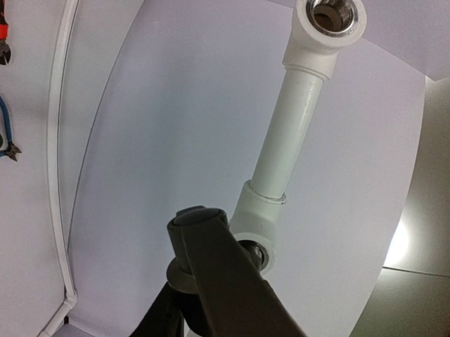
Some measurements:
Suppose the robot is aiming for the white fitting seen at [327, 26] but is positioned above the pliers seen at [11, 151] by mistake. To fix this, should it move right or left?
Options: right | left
right
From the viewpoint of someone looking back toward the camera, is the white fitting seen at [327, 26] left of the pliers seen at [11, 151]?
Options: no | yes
yes
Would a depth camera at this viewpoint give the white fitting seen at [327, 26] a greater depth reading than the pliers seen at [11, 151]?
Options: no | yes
no
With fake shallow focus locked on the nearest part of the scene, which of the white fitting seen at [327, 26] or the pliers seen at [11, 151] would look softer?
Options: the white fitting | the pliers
the pliers
